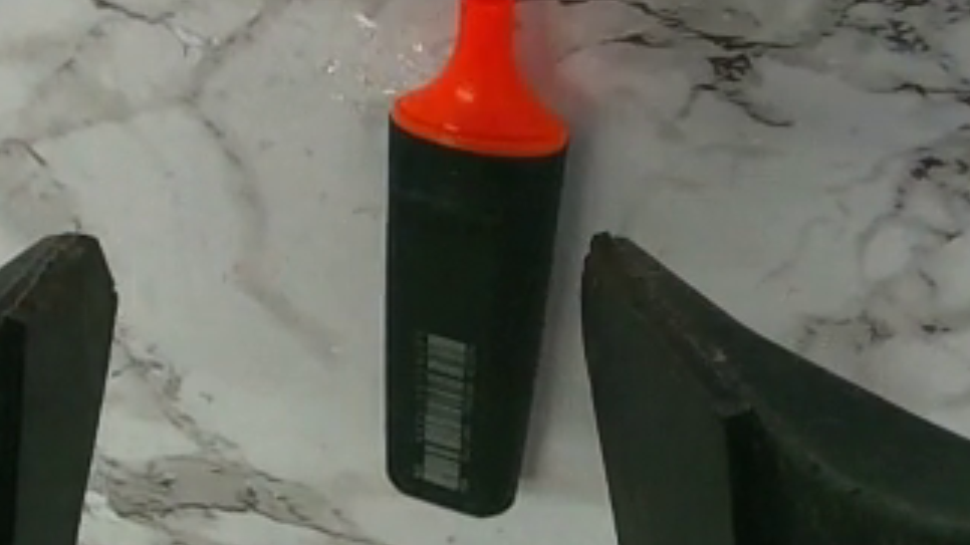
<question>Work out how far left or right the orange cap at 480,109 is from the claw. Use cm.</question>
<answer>right 2</answer>
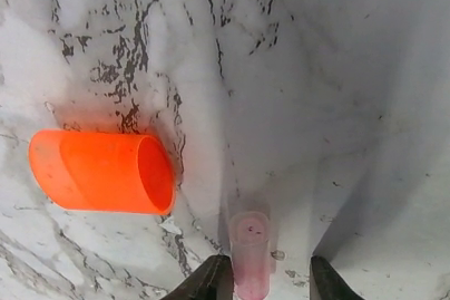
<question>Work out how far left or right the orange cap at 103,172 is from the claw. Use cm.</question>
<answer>left 4</answer>
